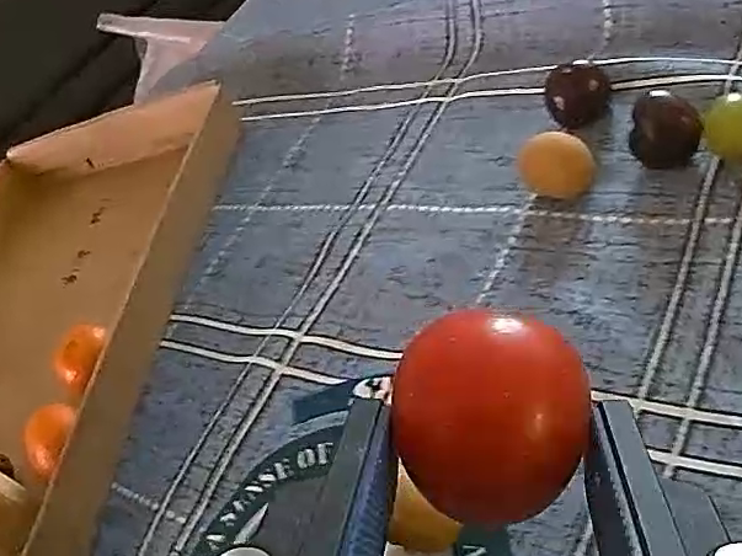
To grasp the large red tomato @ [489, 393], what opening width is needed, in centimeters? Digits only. 3.0
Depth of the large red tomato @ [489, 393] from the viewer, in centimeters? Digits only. 10.7
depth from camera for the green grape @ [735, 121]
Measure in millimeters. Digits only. 255
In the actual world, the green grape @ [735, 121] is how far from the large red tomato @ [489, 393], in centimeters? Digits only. 18.3
